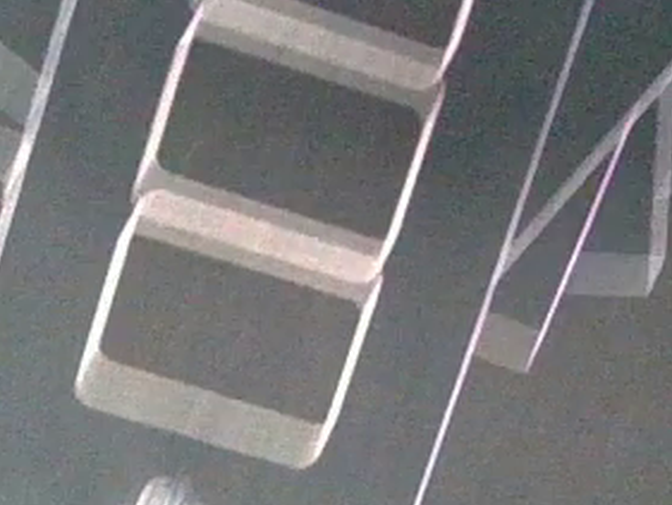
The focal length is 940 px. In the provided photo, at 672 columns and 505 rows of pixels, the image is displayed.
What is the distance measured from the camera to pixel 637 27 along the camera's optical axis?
0.552ft

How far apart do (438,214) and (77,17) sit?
0.072m

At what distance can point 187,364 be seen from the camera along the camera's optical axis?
16.7 cm

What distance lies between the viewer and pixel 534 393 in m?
0.173

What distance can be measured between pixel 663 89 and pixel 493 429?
6.8 cm

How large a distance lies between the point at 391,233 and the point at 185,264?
3.7 centimetres

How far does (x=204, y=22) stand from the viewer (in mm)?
162

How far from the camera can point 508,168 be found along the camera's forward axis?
6.64 inches

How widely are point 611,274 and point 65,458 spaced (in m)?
0.105

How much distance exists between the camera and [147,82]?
162 mm

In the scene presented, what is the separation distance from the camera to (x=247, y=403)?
0.169 meters

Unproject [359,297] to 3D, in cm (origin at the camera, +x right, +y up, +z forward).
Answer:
(0.4, -0.8, 16.9)

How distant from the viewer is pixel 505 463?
6.83 inches

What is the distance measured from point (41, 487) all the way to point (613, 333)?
0.108 meters

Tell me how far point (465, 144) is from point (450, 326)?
3.3cm

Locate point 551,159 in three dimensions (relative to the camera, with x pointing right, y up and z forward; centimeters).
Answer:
(3.8, 1.7, 16.9)

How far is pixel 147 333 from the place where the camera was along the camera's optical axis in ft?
0.545

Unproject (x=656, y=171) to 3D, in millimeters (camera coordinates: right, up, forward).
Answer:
(58, 15, 171)
